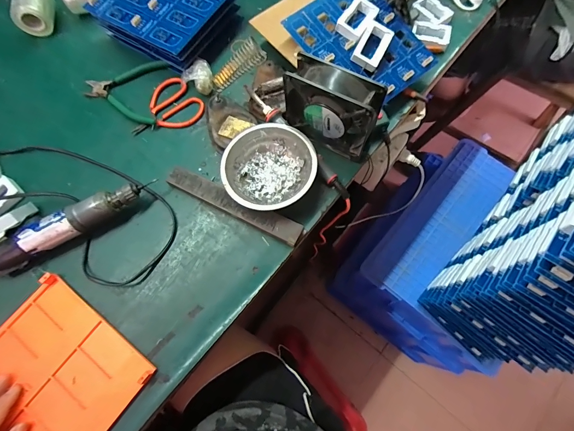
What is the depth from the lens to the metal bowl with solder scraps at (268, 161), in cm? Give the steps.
Edges: (219, 166), (317, 166)
True size across the line of sight: about 13.7 cm
Apparent size = 317 - 219 = 98 px
Focal length: about 310 px
Distance from the camera = focal length * true size / apparent size = 310 * 13.7 / 98 = 43.3 cm
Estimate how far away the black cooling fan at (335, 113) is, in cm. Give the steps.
Edges: (283, 80), (376, 123)
True size across the line of sight: about 13.6 cm
Apparent size = sqrt((376 - 283)^2 + (123 - 80)^2) = 102 px
Distance from the camera = focal length * true size / apparent size = 310 * 13.6 / 102 = 41.3 cm
